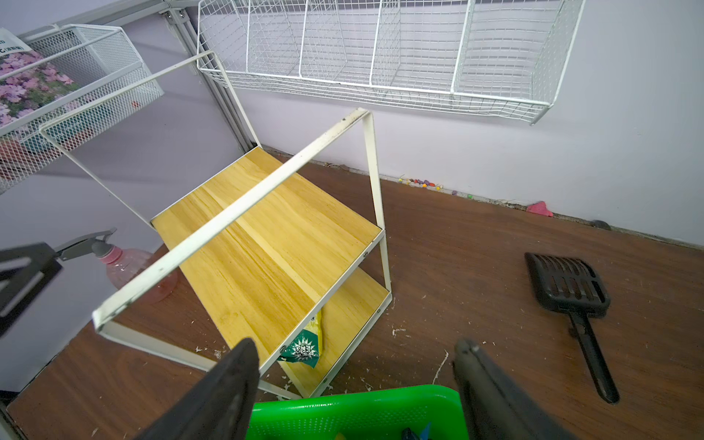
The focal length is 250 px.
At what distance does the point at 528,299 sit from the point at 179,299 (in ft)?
2.240

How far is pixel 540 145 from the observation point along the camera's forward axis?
472 millimetres

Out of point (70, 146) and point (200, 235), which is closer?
point (200, 235)

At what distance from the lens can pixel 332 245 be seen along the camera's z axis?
30.5cm

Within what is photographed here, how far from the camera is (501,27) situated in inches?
14.91

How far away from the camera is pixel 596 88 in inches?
15.09

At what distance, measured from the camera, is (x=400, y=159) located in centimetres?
62.6

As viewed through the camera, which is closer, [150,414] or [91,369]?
[150,414]

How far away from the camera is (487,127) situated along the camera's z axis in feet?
1.605

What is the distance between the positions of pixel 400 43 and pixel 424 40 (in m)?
0.042

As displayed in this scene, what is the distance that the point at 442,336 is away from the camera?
1.376 feet

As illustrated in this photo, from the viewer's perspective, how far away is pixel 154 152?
0.600 m

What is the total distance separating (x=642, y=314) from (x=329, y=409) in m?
0.519

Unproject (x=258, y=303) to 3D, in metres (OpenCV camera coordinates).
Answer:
(-0.105, 0.092, 0.273)

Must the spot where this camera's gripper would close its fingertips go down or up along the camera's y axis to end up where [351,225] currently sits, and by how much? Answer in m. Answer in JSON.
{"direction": "up", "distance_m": 0.037}

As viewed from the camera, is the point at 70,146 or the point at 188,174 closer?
the point at 70,146

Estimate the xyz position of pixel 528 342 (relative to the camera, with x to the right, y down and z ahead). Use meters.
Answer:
(0.283, 0.194, 0.400)

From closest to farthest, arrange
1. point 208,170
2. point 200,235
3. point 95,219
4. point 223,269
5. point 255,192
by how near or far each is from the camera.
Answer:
point 200,235 → point 255,192 → point 223,269 → point 95,219 → point 208,170

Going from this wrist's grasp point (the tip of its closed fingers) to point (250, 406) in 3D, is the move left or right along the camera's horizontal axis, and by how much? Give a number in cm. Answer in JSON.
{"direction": "left", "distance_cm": 3.9}

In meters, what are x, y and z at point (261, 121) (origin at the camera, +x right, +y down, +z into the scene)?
(-0.278, -0.261, 0.747)

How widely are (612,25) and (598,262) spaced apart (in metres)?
0.364

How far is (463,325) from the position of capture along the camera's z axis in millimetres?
426

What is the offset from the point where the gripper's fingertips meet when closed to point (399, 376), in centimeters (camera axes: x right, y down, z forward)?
(7.2, 19.0, 29.8)

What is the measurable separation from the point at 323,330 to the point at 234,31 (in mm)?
638

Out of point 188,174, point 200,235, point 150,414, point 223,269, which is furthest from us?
point 188,174

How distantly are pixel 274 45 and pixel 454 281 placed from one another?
1.983 ft

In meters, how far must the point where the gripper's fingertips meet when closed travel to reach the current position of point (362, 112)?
0.175
